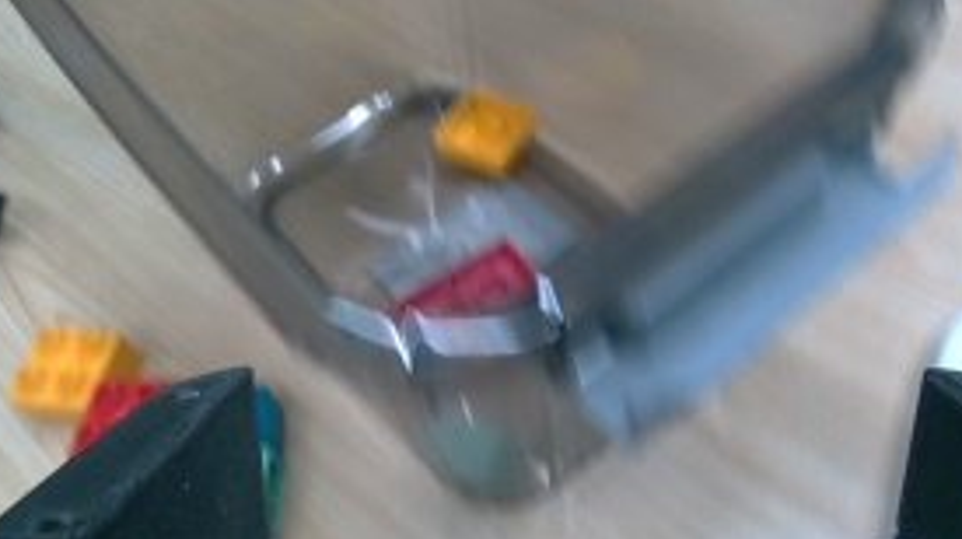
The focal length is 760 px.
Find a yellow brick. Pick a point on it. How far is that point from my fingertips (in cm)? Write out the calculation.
Where the fingertips would meet: at (579, 415), depth ≈ 11.2 cm
Yellow brick: at (481, 134), depth ≈ 31.2 cm
Forward = object depth − fingertip depth = 31.2 − 11.2 = 20.0 cm
Right of the fingertips ≈ -2.4 cm
Down from the fingertips ≈ -10.0 cm
Distance = √(forward² + right² + down²) = √(20.0² + (-2.4)² + (-10.0)²) = 22.5 cm
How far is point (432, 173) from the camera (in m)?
0.324
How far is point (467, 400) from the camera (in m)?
0.152
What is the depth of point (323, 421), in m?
0.266
